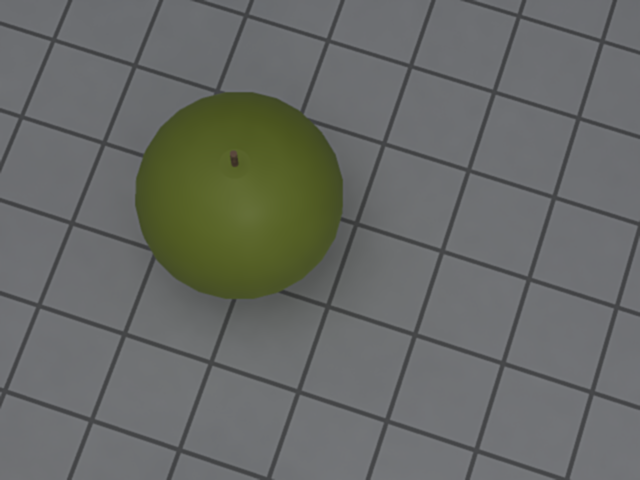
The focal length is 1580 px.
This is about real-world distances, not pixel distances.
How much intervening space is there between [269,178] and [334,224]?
35 mm

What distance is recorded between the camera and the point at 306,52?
25.02 inches

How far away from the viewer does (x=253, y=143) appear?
1.805 feet

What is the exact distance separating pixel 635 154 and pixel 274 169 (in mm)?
159

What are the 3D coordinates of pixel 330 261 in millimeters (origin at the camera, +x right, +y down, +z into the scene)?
(4, 8, 610)

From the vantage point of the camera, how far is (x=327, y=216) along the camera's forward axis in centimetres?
56.2

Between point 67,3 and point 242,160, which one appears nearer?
point 242,160

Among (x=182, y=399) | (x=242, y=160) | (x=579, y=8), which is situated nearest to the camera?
(x=242, y=160)

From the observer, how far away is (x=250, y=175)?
54.6 cm

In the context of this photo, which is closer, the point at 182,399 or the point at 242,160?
the point at 242,160

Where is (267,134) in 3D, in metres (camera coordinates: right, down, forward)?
(-0.018, -0.037, 0.552)

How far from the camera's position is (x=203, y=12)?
2.101 ft

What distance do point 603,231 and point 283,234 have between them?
0.454 feet

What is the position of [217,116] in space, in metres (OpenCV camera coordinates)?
(-0.036, -0.044, 0.557)

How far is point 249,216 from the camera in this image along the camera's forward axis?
545mm

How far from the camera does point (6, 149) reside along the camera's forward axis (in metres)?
0.623

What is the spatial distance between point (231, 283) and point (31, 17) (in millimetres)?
158

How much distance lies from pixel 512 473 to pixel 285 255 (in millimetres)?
121

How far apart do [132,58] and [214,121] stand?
94 millimetres

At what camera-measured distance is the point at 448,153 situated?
0.623 metres

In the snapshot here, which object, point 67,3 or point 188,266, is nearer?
point 188,266

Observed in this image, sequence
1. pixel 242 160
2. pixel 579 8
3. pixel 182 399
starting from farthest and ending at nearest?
pixel 579 8 → pixel 182 399 → pixel 242 160

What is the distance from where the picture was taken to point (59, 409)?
1.945 ft
